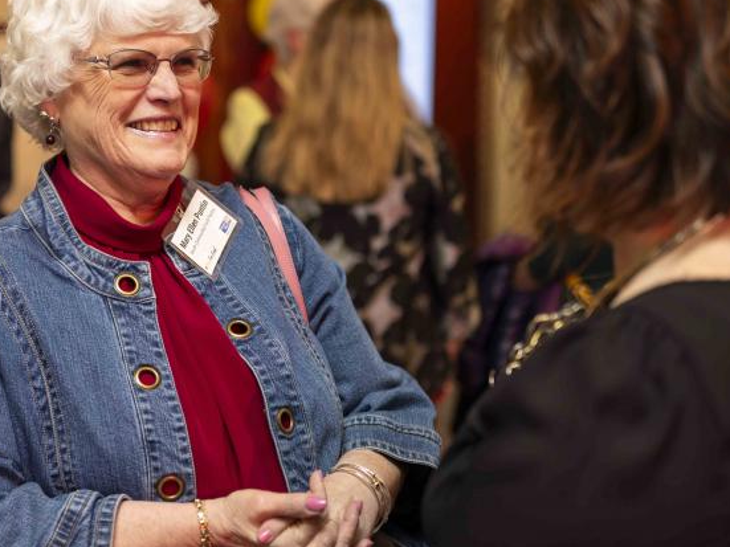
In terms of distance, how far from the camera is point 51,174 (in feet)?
4.87

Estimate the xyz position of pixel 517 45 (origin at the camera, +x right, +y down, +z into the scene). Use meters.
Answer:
(0.12, -0.18, 1.01)

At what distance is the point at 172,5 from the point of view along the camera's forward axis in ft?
4.83

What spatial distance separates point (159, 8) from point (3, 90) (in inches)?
8.7

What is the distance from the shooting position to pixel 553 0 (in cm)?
98

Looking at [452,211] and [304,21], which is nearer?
[452,211]

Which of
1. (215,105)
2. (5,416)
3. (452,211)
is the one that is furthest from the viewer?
(215,105)

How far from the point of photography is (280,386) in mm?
1443

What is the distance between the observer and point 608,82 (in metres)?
0.95

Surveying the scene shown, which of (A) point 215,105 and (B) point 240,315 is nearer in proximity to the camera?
(B) point 240,315

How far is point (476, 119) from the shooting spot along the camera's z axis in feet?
25.0

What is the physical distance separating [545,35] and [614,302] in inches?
8.5

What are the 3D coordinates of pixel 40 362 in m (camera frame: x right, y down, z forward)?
(-0.35, 0.09, 1.34)

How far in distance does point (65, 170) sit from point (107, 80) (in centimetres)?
12

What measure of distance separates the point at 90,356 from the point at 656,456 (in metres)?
0.68

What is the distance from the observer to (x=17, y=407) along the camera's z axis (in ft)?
4.37

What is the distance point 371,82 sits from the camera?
3.03m

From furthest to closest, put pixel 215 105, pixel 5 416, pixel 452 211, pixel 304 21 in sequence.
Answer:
pixel 215 105, pixel 304 21, pixel 452 211, pixel 5 416

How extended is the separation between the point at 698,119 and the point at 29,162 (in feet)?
14.5

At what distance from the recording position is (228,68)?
224 inches

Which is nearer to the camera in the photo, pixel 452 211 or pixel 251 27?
pixel 452 211

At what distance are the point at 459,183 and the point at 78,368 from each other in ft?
6.34

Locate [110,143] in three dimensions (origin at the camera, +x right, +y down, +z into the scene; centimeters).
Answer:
(-30, -15, 146)
